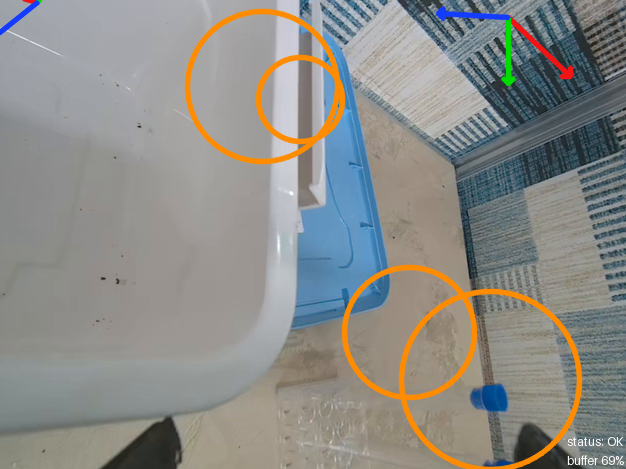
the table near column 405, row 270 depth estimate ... 461mm
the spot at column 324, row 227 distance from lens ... 377mm
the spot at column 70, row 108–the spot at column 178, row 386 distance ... 234mm
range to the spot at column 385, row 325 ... 408mm
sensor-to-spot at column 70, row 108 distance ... 255mm
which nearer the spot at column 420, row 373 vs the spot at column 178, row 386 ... The spot at column 178, row 386
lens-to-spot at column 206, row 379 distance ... 101mm
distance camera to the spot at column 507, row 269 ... 588mm
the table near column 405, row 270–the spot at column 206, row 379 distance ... 393mm
